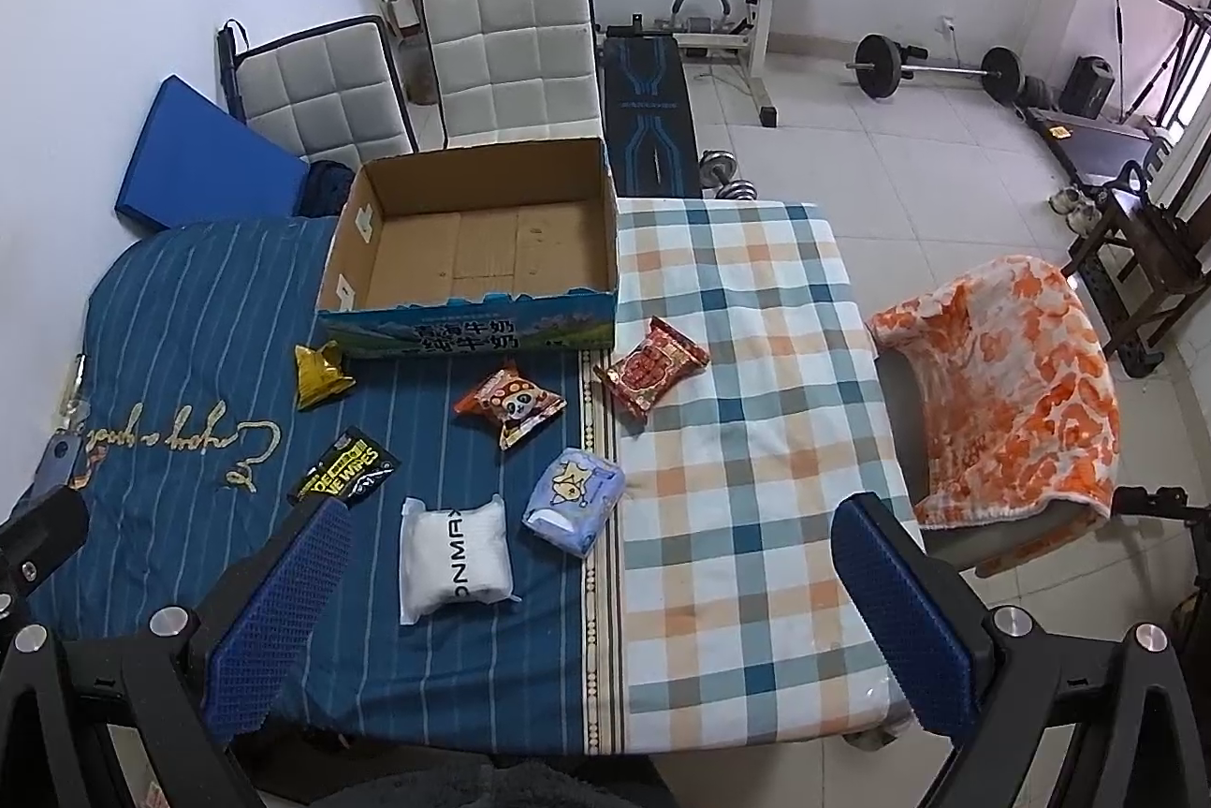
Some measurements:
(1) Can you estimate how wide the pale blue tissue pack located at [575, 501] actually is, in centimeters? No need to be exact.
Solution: My estimate is 7 centimeters.
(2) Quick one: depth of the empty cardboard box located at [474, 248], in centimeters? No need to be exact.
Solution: It's 73 centimeters away.
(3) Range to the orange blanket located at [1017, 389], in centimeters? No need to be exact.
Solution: Roughly 56 centimeters.
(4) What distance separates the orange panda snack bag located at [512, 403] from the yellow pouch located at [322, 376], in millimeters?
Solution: Around 224 millimeters, point to point.
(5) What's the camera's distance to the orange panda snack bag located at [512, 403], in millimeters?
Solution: 567 millimeters from the camera.
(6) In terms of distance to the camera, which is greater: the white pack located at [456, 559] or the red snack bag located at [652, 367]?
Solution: The more distant is the red snack bag.
